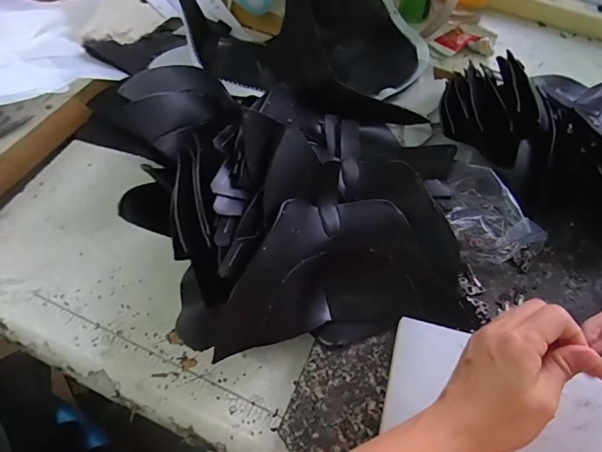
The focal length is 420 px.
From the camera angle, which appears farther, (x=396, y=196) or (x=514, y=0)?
(x=514, y=0)

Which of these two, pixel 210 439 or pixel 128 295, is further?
pixel 128 295

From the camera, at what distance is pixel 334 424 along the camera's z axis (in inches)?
14.28

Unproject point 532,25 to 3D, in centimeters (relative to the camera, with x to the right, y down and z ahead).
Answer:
(39.2, -33.9, 67.5)

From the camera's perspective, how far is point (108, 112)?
0.463 meters

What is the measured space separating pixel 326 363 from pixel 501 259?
198mm

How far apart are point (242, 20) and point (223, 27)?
5.1 centimetres

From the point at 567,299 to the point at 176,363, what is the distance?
1.278 feet

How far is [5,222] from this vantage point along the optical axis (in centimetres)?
50.4

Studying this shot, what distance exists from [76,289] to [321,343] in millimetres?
258

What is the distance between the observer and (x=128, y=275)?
46.2 cm

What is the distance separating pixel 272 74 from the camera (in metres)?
0.579

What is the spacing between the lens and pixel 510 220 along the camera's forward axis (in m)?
0.415

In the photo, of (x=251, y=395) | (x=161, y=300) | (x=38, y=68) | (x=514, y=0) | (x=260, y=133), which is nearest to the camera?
(x=260, y=133)

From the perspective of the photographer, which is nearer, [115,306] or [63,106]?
[115,306]

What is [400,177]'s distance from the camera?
0.418 meters

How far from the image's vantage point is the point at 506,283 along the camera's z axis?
41.9 centimetres

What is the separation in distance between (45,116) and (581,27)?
2.659ft

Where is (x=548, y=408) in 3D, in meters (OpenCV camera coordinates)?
(0.144, 0.106, 0.235)

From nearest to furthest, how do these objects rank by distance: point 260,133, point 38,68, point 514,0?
1. point 260,133
2. point 38,68
3. point 514,0

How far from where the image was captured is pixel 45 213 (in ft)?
1.652

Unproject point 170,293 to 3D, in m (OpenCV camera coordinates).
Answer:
(-0.131, 0.069, 0.446)

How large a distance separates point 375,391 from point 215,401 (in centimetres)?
14.6
